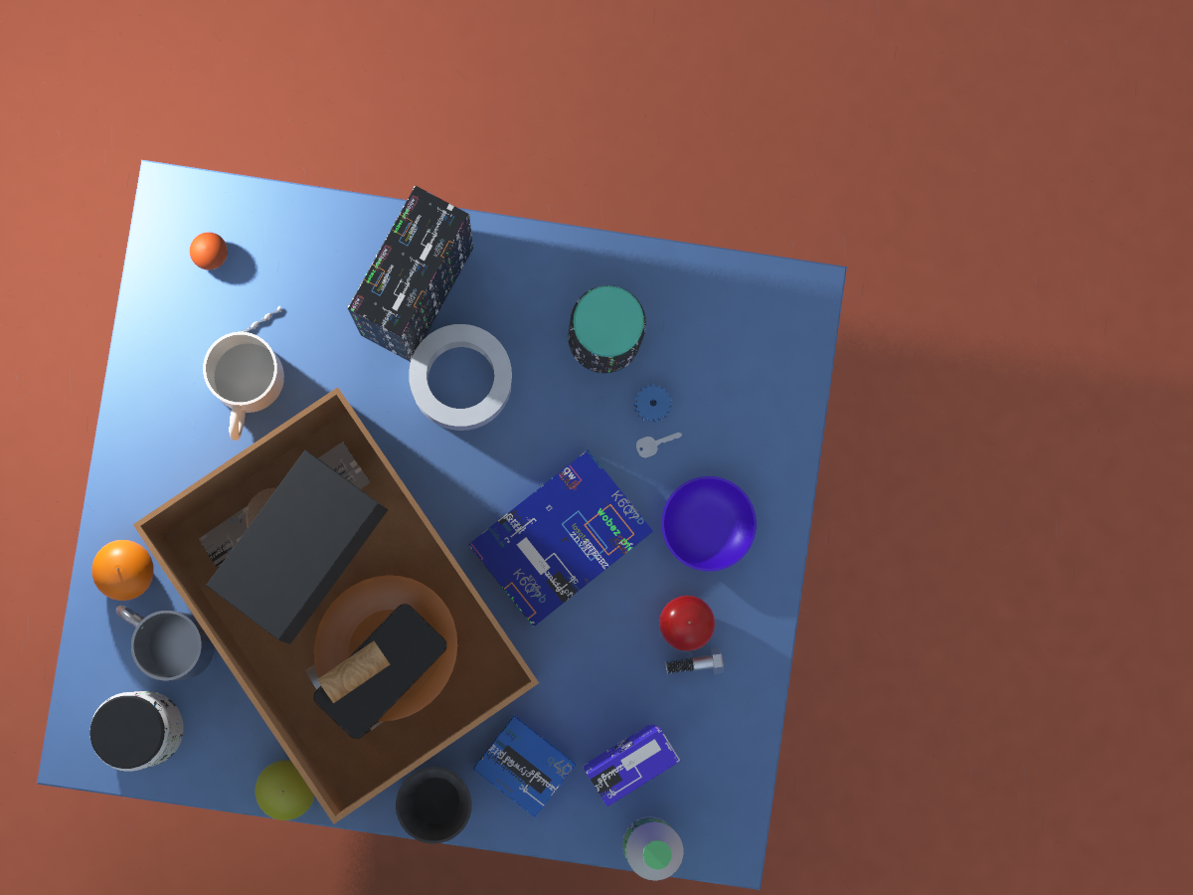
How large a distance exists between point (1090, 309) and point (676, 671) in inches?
41.79

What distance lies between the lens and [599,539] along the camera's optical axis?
2646 mm

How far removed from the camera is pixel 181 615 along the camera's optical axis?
8.339ft

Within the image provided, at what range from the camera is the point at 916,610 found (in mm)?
3341

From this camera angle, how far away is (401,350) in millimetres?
2616

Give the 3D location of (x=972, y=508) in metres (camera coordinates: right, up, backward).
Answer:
(0.535, -0.087, -3.357)

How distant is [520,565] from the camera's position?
264.0 centimetres

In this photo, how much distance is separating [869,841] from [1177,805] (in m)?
0.44

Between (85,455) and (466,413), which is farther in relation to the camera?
(85,455)

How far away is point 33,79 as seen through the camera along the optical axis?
3.37 meters

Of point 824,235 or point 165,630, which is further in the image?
point 824,235

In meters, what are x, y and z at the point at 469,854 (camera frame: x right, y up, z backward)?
(-0.177, -0.567, -3.290)

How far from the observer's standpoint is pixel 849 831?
331.0cm

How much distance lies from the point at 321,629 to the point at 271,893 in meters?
0.81

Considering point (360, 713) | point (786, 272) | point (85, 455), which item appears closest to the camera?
point (360, 713)

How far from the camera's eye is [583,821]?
2647 millimetres

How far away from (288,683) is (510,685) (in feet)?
0.81
